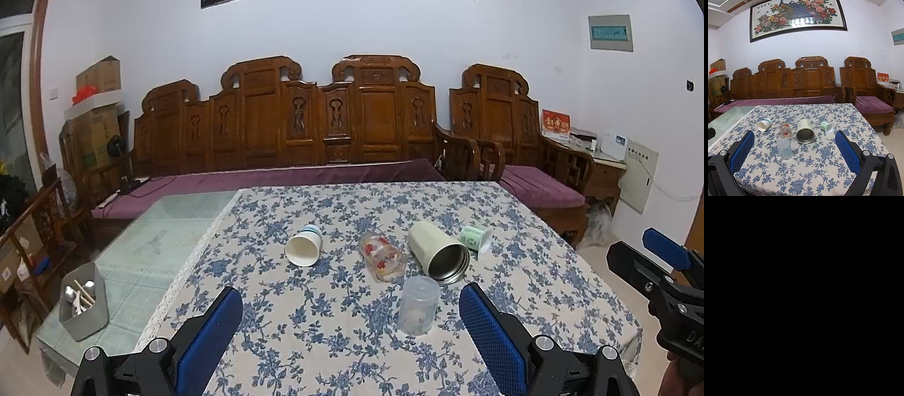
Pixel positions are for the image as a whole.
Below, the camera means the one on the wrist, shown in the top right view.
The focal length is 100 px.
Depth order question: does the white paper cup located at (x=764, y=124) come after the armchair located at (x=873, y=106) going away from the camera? no
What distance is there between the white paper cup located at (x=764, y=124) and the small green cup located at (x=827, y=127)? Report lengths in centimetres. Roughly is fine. I'd say 37 centimetres.
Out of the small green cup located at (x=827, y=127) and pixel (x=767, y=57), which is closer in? The small green cup located at (x=827, y=127) is in front.
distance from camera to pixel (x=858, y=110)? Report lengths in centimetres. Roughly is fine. Depth: 101 centimetres.
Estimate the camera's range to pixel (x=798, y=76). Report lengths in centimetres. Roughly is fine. It's about 160 centimetres away.
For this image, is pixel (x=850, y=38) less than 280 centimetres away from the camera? yes
